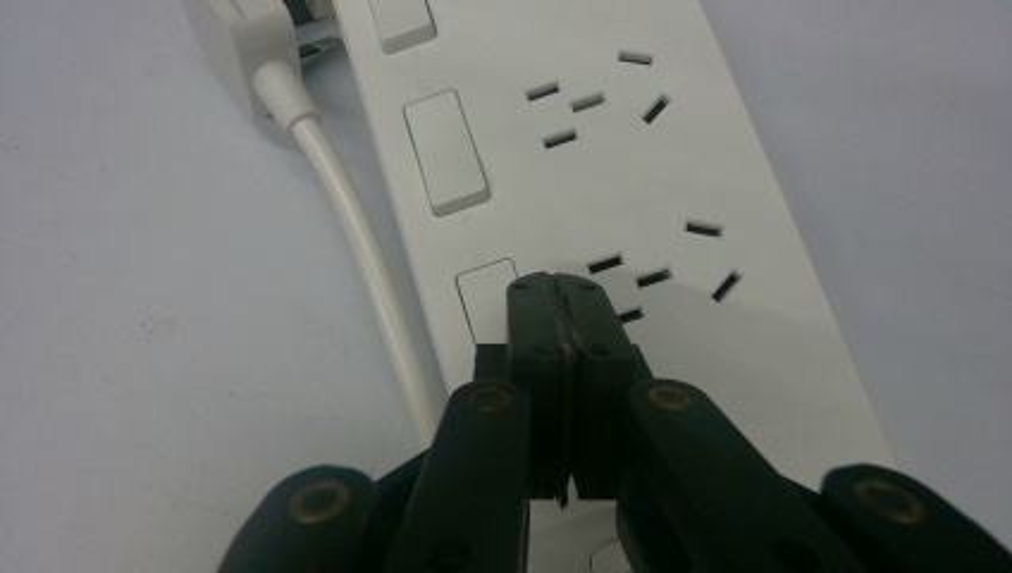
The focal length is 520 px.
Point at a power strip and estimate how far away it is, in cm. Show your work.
Location: (574, 158)
Edge pixels: (421, 290), (777, 183)
Size in pixels = sqrt((777 - 421)^2 + (290 - 183)^2) = 372 px
Physical size: about 8.3 cm
Distance = focal length * physical size / size in pixels = 520 * 8.3 / 372 = 11.6 cm
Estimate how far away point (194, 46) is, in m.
0.162
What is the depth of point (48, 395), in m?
0.150
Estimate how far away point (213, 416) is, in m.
0.144
